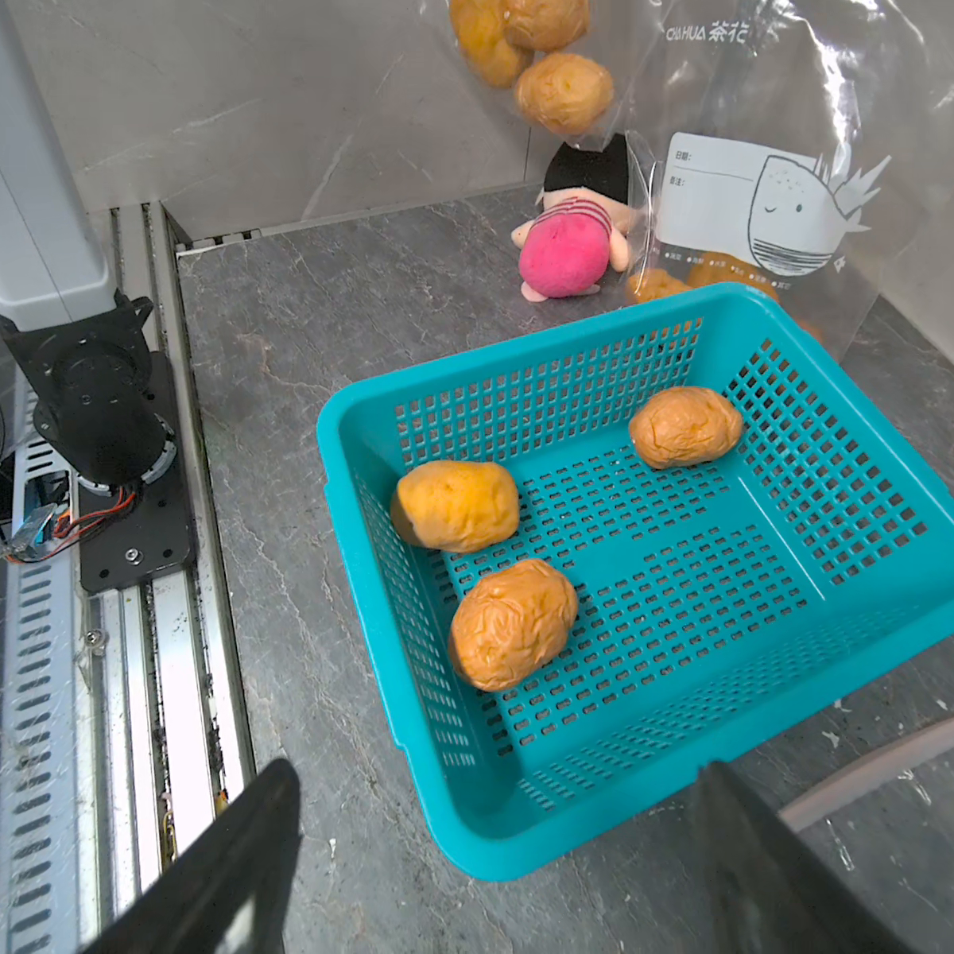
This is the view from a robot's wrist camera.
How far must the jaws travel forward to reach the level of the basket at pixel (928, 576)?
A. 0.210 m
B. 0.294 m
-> A. 0.210 m
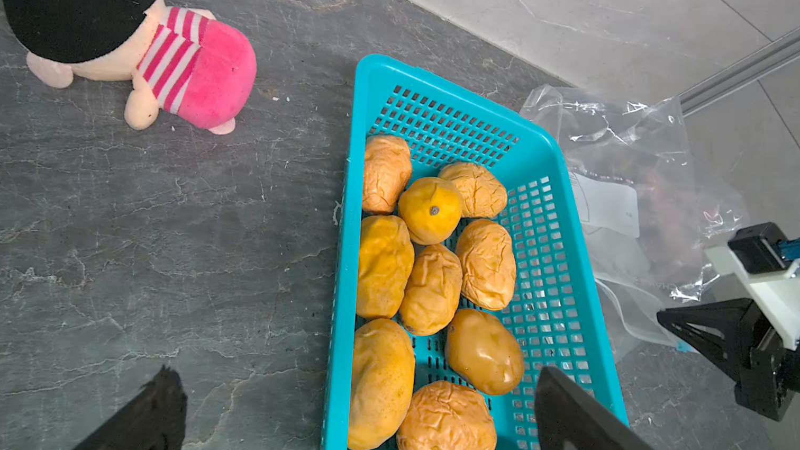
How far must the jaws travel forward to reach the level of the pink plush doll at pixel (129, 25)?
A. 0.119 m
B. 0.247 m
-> B. 0.247 m
